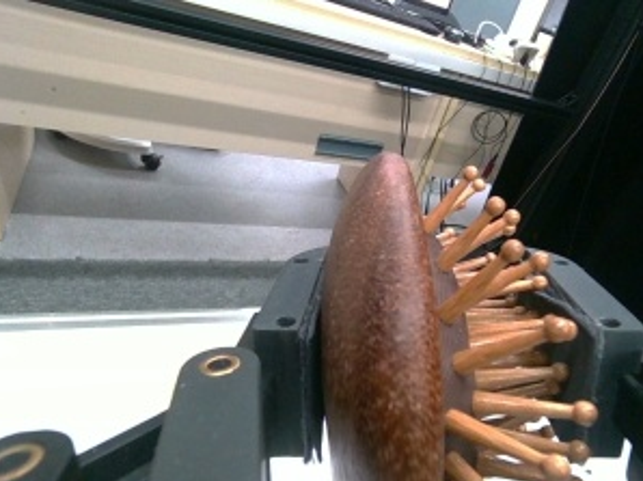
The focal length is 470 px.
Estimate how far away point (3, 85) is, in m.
1.026
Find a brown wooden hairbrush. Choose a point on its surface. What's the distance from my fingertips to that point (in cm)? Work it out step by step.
Where the fingertips would meet: pixel (418, 289), depth ≈ 11.4 cm
Brown wooden hairbrush: pixel (385, 346), depth ≈ 7.2 cm
Ahead = object depth - fingertip depth = 7.2 - 11.4 = -4.2 cm
Right of the fingertips ≈ -0.9 cm
Down from the fingertips ≈ 0.6 cm
Distance = √(ahead² + right² + down²) = √((-4.2)² + (-0.9)² + 0.6²) = 4.3 cm
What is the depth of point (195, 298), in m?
1.265
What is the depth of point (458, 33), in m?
1.421
